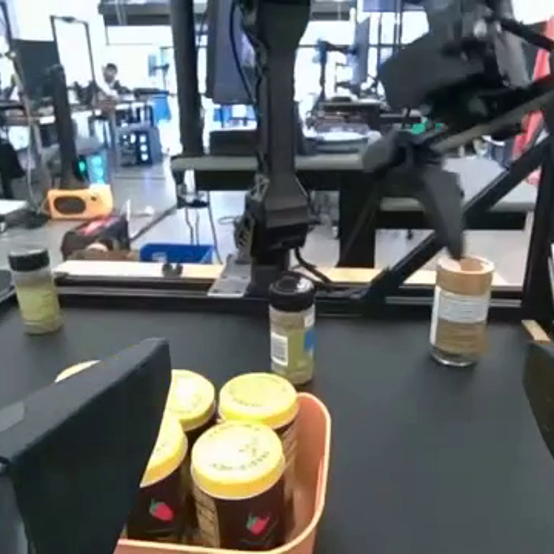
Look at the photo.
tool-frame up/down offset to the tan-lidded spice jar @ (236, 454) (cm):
down by 11.9
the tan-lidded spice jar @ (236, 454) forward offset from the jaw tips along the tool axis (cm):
11.9
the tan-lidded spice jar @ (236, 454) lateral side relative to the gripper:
left
